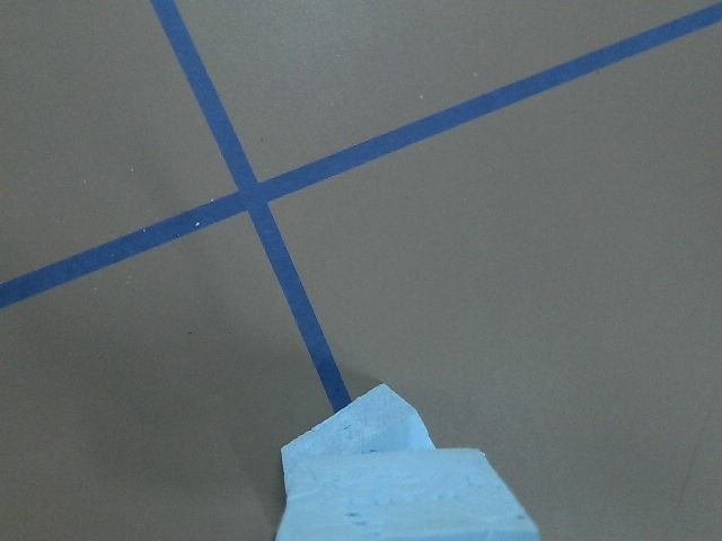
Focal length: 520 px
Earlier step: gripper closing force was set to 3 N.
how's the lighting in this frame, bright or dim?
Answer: Fairly dim
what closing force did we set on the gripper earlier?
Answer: 3 N
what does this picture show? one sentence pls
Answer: A view of a flat grey-brown surface marked with crossing dark blue lines, with light blue angular pieces poking in from the bottom.
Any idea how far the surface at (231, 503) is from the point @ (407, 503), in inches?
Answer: 5.0 inches
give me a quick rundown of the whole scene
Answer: A plain grey-brown surface fills most of the view, with two dark blue stripes crossing left of center. At the bottom edge there are pale blue, blocky shapes with a slightly rough finish, covering the end of one stripe. A few small light specks are scattered on the surface.
